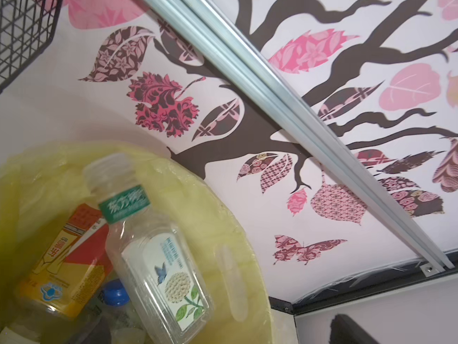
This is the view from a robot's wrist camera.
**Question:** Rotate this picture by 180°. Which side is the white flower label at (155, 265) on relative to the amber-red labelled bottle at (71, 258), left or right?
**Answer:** left

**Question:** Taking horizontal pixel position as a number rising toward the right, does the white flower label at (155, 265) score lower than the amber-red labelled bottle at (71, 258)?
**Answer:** no

